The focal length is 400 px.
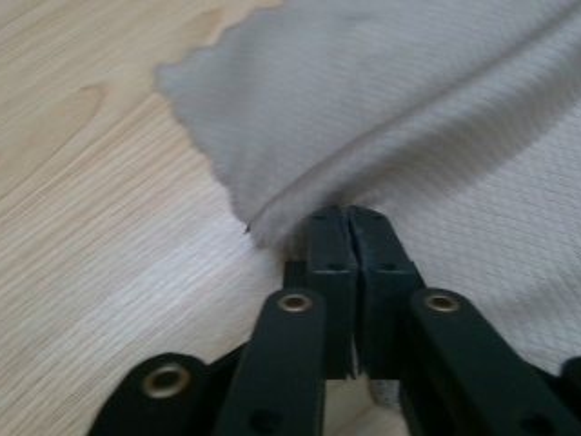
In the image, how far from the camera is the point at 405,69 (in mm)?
131

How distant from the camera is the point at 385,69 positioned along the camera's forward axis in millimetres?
132

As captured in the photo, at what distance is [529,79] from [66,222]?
15.2 cm

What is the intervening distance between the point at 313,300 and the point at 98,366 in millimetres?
74

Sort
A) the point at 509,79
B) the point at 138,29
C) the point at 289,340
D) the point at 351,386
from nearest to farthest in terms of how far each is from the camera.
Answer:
the point at 289,340 < the point at 351,386 < the point at 509,79 < the point at 138,29

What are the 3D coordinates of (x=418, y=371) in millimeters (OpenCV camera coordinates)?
(22, 27, 68)

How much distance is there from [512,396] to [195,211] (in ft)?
0.316

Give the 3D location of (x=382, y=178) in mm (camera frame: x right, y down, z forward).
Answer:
(23, -10, 99)

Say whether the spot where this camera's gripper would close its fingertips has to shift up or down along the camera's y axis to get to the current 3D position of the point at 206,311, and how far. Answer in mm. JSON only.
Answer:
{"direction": "down", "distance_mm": 19}

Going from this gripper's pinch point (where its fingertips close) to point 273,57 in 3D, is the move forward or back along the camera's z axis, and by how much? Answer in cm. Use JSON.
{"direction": "forward", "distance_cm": 2.5}

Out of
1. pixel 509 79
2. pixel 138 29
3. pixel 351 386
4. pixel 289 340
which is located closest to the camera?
pixel 289 340

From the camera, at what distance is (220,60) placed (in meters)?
0.140

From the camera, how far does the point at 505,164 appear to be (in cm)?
11.8

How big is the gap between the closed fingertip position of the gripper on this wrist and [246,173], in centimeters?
3.7

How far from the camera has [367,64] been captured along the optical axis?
133 millimetres

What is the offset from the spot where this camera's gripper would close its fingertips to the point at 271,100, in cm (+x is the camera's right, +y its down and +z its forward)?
(-2.0, -4.7, 1.9)

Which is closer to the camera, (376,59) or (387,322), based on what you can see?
(387,322)

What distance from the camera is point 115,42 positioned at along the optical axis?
14.7 cm

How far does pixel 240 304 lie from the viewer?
11.2 centimetres

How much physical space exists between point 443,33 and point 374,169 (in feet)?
0.236

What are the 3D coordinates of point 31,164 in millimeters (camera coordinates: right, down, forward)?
(-85, -18, 133)

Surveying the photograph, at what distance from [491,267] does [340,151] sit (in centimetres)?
5.4

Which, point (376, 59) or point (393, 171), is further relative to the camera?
point (376, 59)

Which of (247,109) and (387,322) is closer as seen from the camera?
(387,322)

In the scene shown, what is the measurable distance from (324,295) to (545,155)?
0.294 ft

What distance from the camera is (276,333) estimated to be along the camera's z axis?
6.3cm

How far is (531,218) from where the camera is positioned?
111mm
